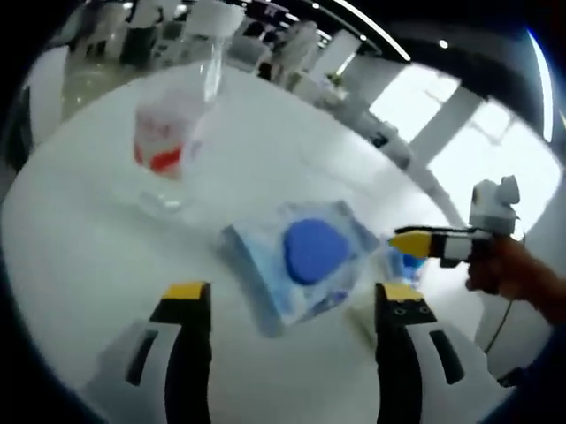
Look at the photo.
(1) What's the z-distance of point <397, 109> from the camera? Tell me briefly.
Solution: Along the camera's viewing axis, point <397, 109> is 292.0 cm out.
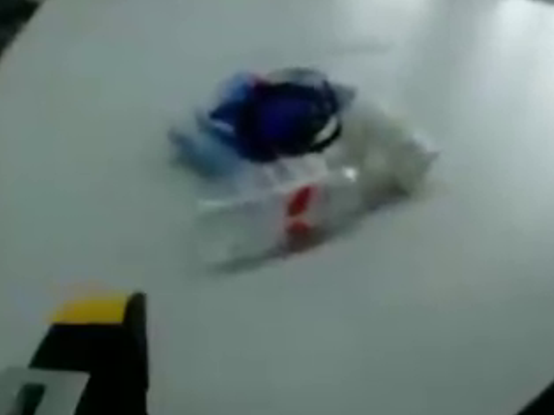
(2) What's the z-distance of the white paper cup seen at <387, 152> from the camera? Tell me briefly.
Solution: Along the camera's viewing axis, the white paper cup seen at <387, 152> is 32.8 cm out.
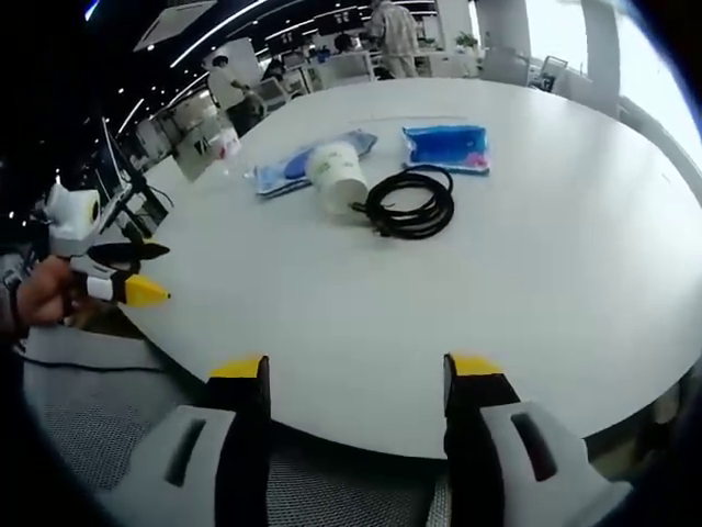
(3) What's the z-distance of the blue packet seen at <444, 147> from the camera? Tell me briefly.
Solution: Along the camera's viewing axis, the blue packet seen at <444, 147> is 28.9 cm out.
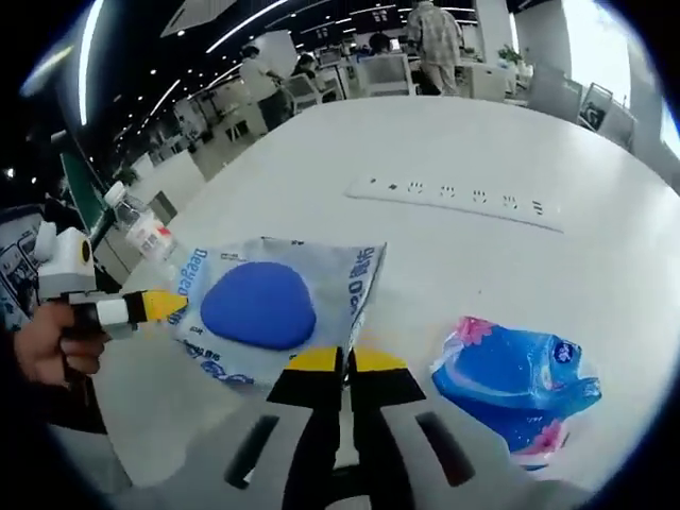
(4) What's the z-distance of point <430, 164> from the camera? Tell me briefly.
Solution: Along the camera's viewing axis, point <430, 164> is 30.1 cm out.
